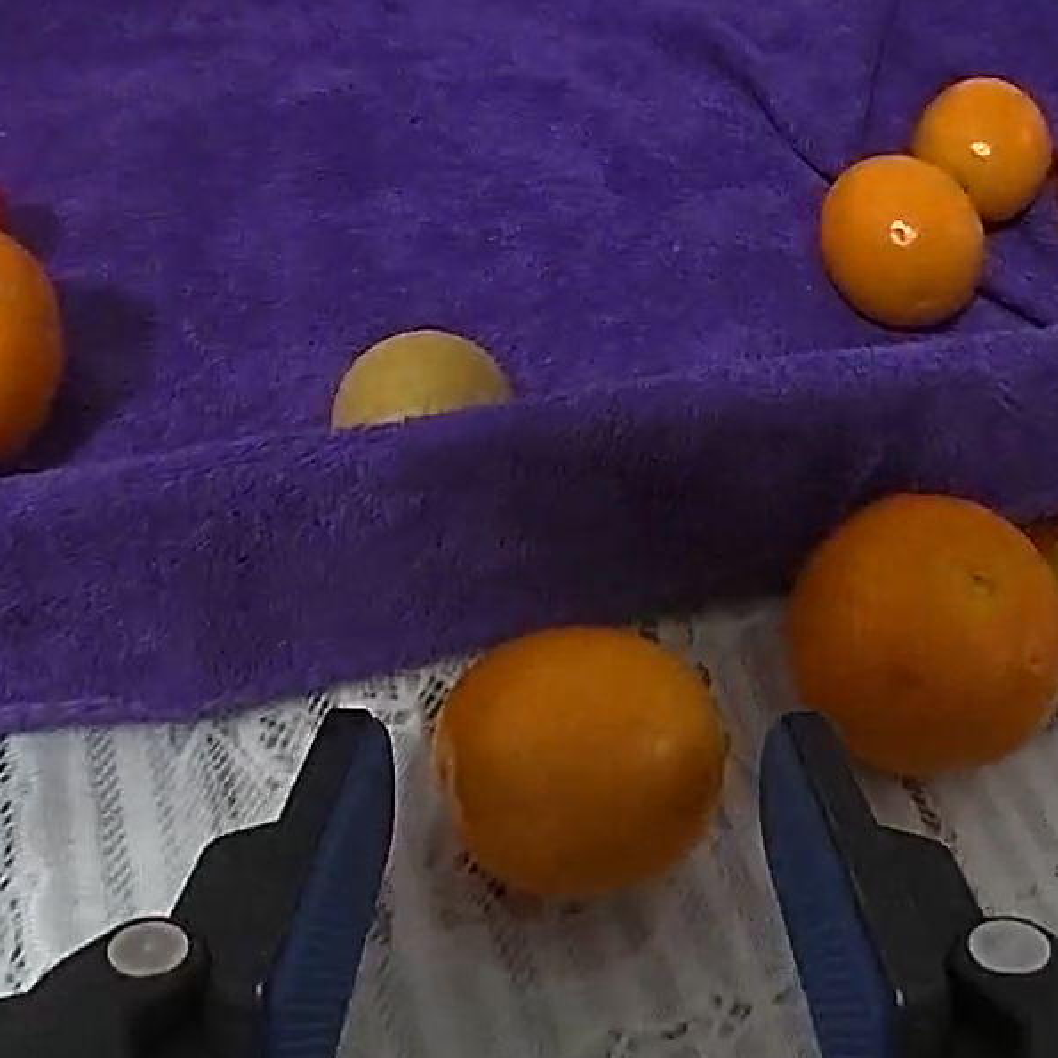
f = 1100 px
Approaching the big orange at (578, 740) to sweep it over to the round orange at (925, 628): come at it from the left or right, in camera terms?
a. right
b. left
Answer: b.
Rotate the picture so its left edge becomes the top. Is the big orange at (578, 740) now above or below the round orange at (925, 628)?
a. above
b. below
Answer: a.
